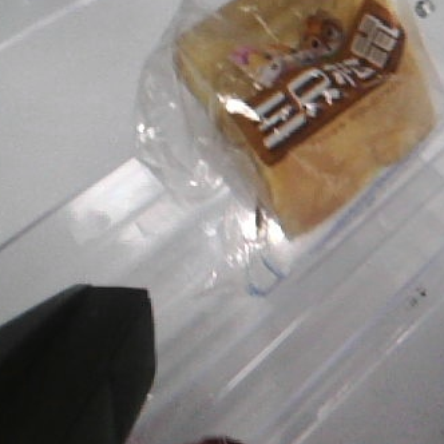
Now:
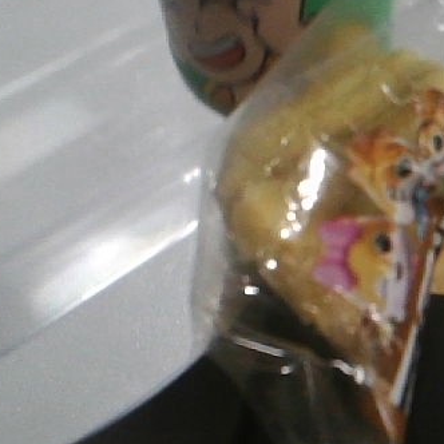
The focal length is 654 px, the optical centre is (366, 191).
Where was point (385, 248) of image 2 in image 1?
moved
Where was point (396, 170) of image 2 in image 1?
moved
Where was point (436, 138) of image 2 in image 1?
moved
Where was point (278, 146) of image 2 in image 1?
moved
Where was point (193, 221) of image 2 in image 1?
hidden
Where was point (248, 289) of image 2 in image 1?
moved
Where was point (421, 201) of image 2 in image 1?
moved
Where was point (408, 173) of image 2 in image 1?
moved
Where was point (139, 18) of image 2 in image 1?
out of view
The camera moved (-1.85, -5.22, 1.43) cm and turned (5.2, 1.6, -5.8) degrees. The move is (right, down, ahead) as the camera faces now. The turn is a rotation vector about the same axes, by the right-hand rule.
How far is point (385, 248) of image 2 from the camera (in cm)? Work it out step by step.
Match in image 1: it moved, so can't triangulate
Estimated depth ≈ 10.2 cm
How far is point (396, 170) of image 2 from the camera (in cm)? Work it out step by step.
Match in image 1: it moved, so can't triangulate
Estimated depth ≈ 11.2 cm
